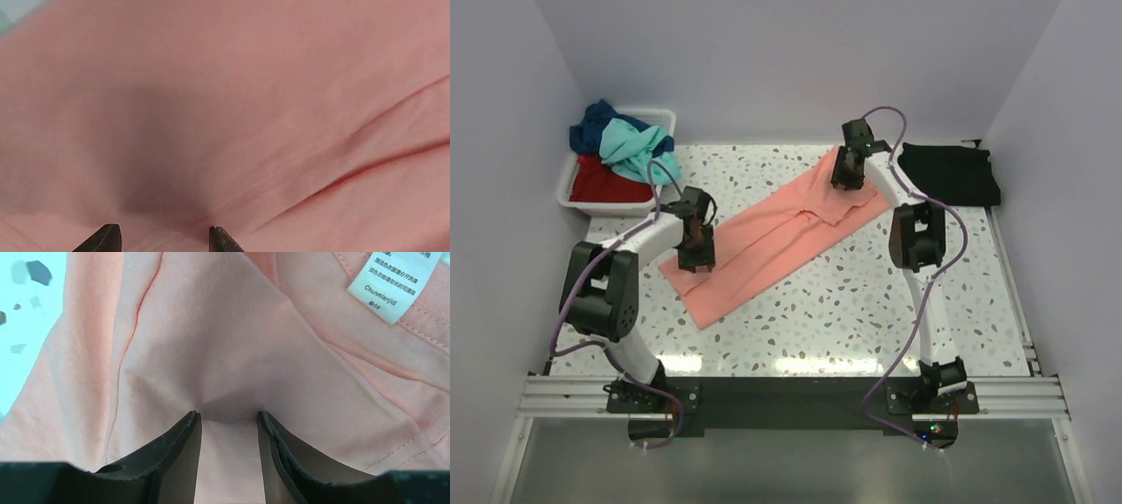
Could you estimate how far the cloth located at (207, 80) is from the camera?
13.3 centimeters
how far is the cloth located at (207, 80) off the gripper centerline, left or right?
1.7 centimeters right
